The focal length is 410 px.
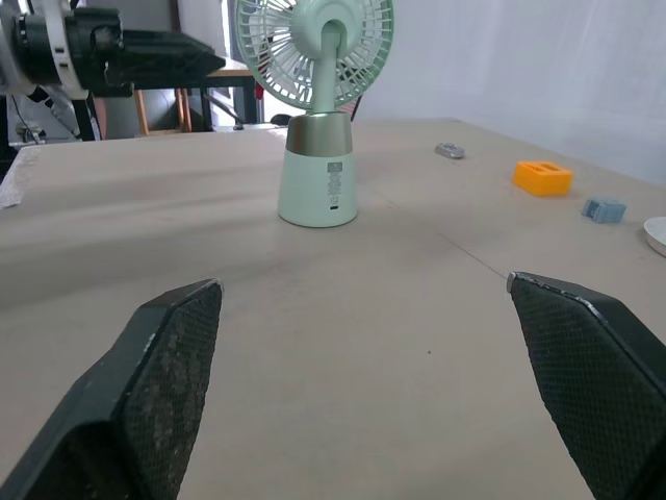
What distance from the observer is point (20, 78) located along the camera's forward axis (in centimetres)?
27.8

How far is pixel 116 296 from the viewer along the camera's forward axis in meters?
0.279

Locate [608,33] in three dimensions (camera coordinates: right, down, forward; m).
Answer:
(0.461, -0.363, 0.665)

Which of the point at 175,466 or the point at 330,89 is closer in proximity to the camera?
the point at 175,466

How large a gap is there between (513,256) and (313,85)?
0.233 metres

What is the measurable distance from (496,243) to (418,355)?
0.601 ft

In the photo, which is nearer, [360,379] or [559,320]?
[559,320]

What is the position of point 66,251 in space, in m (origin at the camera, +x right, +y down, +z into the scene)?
(-0.213, -0.002, 0.328)

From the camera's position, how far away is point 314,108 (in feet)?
1.220

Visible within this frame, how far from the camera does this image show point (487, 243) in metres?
0.374

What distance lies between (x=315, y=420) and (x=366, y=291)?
0.117 meters

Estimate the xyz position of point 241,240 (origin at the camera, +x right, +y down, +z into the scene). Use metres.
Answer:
(-0.077, -0.011, 0.356)

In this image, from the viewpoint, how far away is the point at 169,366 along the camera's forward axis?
69 mm

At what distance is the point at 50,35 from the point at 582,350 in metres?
0.347

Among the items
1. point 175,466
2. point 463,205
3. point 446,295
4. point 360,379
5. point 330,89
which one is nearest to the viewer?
point 175,466

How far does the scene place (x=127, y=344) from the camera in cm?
6.6

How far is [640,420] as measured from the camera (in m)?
0.060

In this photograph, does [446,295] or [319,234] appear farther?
[319,234]

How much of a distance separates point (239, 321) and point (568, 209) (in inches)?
15.37

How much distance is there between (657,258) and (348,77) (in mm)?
325

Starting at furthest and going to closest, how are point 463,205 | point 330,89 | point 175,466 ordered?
point 463,205, point 330,89, point 175,466

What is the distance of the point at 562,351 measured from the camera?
0.078m

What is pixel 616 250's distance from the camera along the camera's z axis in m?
0.373
